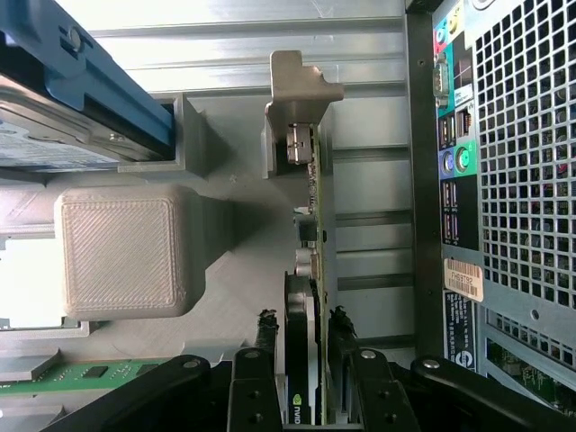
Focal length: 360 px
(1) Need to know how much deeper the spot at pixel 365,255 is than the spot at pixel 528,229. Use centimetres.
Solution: About 8.7 cm
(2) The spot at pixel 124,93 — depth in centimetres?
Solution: About 12.0 cm
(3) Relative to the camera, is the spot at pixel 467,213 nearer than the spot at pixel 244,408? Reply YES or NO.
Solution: NO
